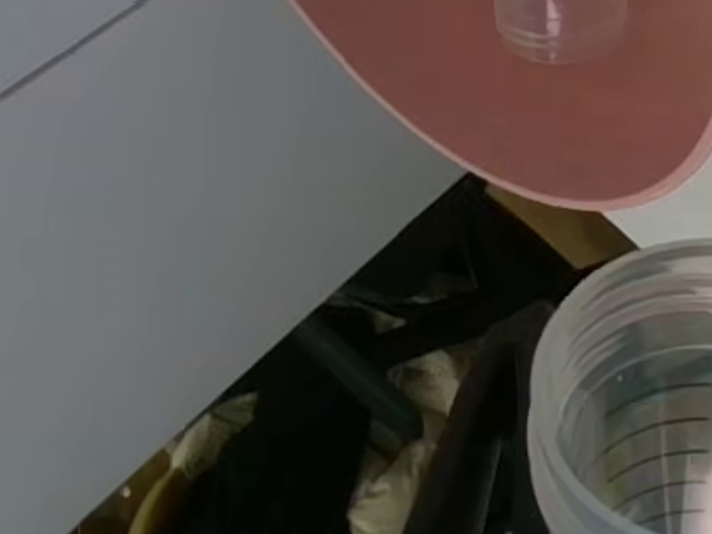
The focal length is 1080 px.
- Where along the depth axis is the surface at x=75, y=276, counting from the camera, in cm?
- That's 52 cm.
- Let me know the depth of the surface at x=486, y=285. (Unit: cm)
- Maybe 112 cm.
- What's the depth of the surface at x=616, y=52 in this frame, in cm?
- 25 cm from the camera.
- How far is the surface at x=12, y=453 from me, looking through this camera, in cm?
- The camera is 58 cm from the surface at x=12, y=453.
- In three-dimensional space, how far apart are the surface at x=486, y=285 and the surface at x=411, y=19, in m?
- Straight line: 0.86 m.
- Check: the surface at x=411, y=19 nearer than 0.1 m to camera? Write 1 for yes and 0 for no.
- 0
